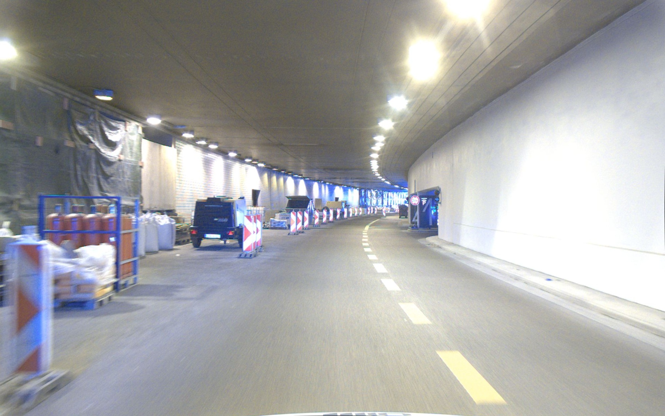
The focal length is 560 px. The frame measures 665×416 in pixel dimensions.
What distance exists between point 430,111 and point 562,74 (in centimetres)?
682

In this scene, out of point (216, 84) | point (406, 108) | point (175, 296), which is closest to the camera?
point (175, 296)

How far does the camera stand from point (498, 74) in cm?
1288

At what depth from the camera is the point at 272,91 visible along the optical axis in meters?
15.2

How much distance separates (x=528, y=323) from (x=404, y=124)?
14300 mm

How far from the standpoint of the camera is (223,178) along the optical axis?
1290 inches

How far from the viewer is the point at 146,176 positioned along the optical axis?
20.8 m

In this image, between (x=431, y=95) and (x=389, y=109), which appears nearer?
(x=431, y=95)

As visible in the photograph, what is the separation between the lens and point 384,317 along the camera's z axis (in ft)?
25.5

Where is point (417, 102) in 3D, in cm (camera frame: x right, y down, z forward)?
(221, -270, 1555)

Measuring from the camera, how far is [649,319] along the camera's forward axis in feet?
23.8

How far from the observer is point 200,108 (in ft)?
58.2

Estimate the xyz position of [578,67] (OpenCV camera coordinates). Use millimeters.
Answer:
(4527, -2454, 10526)

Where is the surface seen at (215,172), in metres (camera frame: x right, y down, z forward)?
(-6.83, -1.72, 31.16)

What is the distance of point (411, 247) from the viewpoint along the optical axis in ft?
68.9

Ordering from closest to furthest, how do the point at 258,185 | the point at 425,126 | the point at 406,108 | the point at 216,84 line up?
the point at 216,84
the point at 406,108
the point at 425,126
the point at 258,185

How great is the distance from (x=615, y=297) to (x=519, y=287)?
7.03 feet

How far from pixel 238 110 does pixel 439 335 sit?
1312 cm

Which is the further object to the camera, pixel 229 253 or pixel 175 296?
pixel 229 253

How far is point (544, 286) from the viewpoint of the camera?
10.7 metres

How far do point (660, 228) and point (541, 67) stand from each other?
206 inches

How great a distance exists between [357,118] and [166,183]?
866 cm

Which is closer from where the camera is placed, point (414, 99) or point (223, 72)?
point (223, 72)
